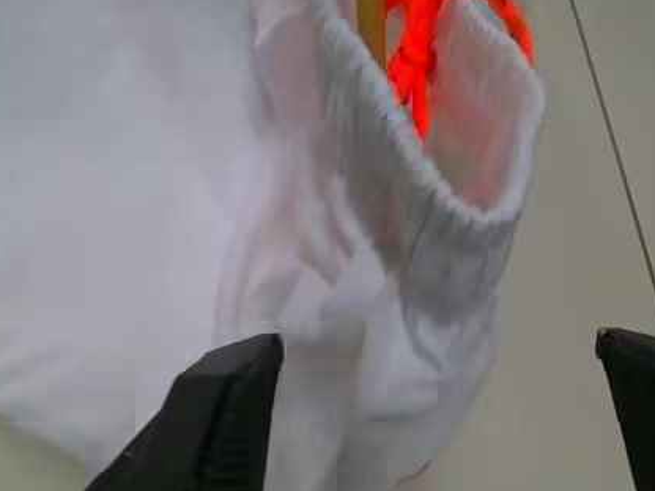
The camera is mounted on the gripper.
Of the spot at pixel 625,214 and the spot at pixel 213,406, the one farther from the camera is the spot at pixel 625,214.
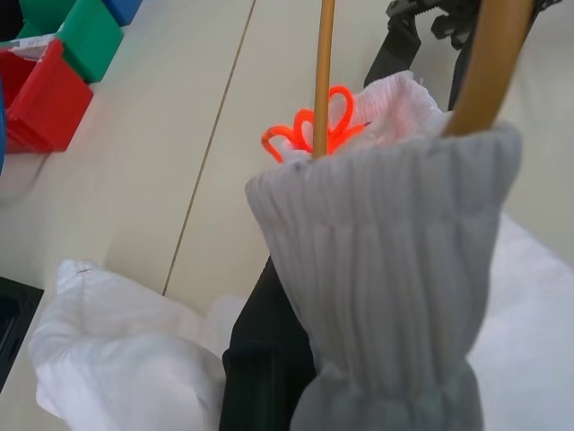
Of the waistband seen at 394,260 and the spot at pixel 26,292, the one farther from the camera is the spot at pixel 26,292.
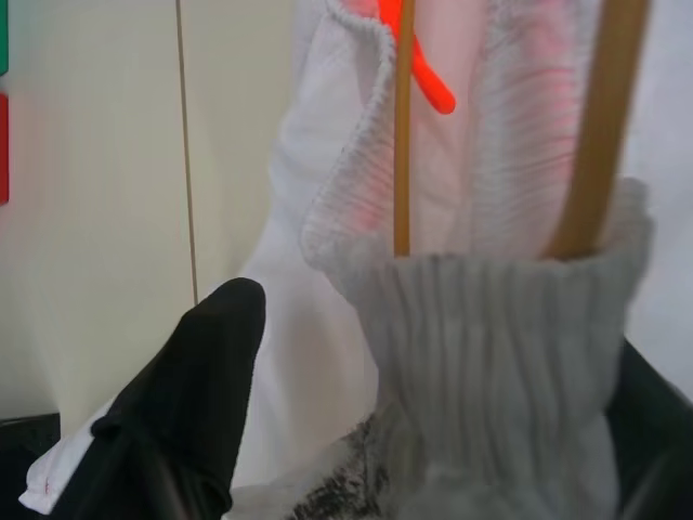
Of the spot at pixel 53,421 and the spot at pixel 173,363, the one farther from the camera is the spot at pixel 53,421.
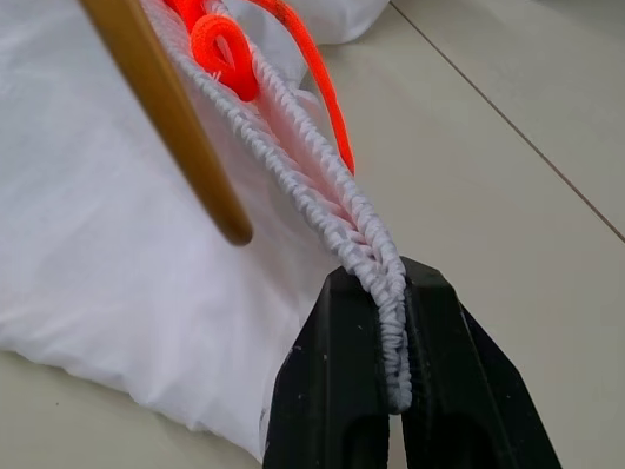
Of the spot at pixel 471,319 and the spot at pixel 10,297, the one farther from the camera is the spot at pixel 10,297.
